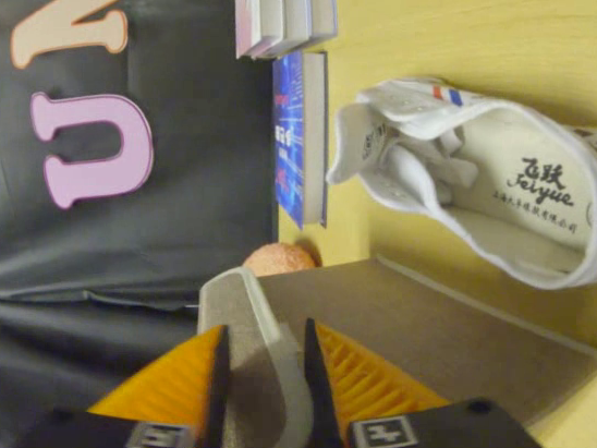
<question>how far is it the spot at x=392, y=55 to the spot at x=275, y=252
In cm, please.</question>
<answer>37.8 cm</answer>
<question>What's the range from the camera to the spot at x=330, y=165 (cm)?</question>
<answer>48.8 cm</answer>
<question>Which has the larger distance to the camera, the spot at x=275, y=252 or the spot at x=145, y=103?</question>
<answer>the spot at x=145, y=103</answer>
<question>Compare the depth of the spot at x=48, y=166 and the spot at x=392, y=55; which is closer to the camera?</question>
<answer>the spot at x=392, y=55</answer>
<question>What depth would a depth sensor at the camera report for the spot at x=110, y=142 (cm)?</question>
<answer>76.5 cm</answer>
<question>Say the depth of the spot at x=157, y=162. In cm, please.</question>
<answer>81.8 cm</answer>
